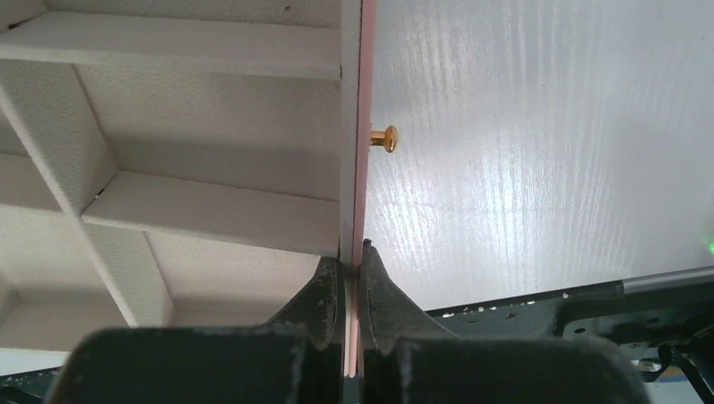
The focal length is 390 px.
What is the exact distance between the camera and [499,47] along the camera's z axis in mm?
122

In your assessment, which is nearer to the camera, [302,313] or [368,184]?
[302,313]

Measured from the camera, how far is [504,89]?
0.433ft

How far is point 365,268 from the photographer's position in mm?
112

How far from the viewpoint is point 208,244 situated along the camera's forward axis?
0.15m

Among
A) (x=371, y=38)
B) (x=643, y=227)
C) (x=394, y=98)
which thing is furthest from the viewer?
(x=643, y=227)

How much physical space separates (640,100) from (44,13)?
0.19 metres

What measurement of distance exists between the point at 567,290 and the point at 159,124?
0.23m

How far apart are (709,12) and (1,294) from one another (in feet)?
0.94

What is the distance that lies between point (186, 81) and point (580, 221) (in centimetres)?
17.3

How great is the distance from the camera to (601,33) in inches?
4.68

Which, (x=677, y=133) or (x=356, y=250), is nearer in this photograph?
(x=356, y=250)

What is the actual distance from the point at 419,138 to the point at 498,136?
0.03 meters

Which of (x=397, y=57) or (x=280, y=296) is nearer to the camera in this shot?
(x=397, y=57)

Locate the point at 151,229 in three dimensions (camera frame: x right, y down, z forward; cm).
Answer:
(-6.4, 0.9, 12.0)

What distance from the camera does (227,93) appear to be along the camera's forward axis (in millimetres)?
115

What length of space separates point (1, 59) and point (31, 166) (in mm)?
49

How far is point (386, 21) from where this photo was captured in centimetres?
11.6

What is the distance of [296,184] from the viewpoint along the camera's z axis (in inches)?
5.14

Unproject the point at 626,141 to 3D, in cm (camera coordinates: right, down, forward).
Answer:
(10.4, -2.3, 14.7)

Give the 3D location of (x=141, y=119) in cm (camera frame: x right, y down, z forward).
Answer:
(-6.8, -2.6, 12.2)

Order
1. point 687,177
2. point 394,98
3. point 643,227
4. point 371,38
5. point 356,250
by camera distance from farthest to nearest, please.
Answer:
1. point 643,227
2. point 687,177
3. point 394,98
4. point 356,250
5. point 371,38

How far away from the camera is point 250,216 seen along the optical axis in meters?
0.12
